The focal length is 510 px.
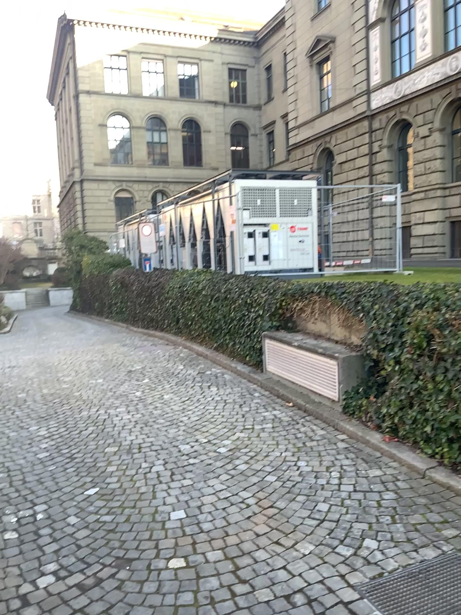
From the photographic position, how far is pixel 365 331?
482 cm

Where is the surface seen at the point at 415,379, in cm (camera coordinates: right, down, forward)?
(144, 61, 396)

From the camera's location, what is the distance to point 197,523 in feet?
10.3

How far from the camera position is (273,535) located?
9.71 feet

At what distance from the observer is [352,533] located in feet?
9.59

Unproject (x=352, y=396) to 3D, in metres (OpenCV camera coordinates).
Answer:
(1.14, 0.89, 4.74)

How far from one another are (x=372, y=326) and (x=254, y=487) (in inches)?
75.4

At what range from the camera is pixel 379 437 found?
422 cm

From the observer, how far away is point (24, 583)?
8.70ft

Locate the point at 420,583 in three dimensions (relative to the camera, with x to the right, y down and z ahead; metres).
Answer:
(0.92, 1.37, 2.48)

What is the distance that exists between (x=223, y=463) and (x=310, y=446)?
2.44ft

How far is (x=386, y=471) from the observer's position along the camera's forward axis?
12.0 ft

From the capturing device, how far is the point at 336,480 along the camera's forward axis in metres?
3.58

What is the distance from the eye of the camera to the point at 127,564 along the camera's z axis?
277cm
